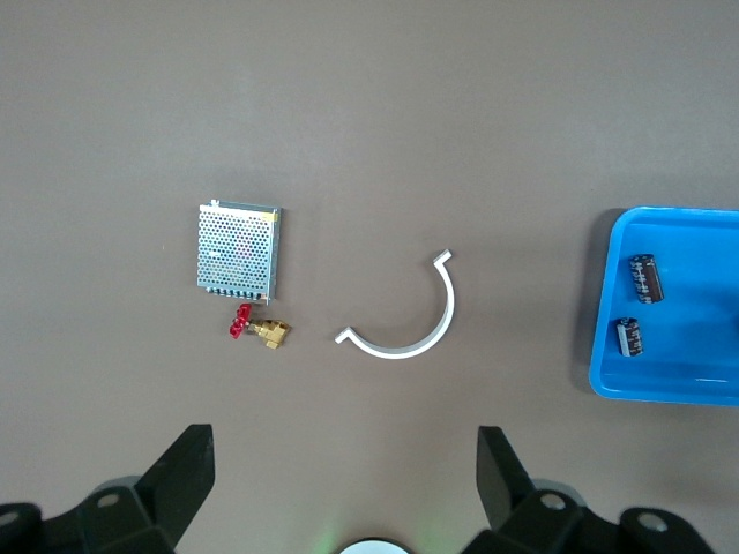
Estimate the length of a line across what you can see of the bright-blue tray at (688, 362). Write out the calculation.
True size ≈ 26.4 cm
Opposite edges: (663, 401), (674, 208)
Apparent size = √((674 - 663)² + (401 - 208)²) = 193 px
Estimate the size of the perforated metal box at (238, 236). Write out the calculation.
True size ≈ 12.4 cm
Opposite edges: (233, 295), (241, 203)
Apparent size = √((241 - 233)² + (295 - 203)²) = 92 px
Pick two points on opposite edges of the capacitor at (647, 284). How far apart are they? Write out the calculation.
True size ≈ 6.5 cm
Opposite edges: (640, 255), (652, 302)
Apparent size = √((652 - 640)² + (302 - 255)²) = 49 px
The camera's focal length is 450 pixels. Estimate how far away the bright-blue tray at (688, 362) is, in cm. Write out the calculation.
Distance = focal length × true size / apparent size = 450 × 26.4 / 193 = 61.6 cm
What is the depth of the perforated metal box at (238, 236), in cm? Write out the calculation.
Distance = focal length × true size / apparent size = 450 × 12.4 / 92 = 60.7 cm
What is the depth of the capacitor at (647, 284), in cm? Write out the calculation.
Distance = focal length × true size / apparent size = 450 × 6.5 / 49 = 59.7 cm
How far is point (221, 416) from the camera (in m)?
0.682
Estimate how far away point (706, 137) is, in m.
0.569
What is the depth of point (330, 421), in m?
0.675
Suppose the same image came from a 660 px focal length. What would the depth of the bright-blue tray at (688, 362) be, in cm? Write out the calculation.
Distance = focal length × true size / apparent size = 660 × 26.4 / 193 = 90.3 cm
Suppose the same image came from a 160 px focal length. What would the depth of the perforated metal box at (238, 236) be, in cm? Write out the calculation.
Distance = focal length × true size / apparent size = 160 × 12.4 / 92 = 21.6 cm
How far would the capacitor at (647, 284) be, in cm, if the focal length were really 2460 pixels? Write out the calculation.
Distance = focal length × true size / apparent size = 2460 × 6.5 / 49 = 326.3 cm
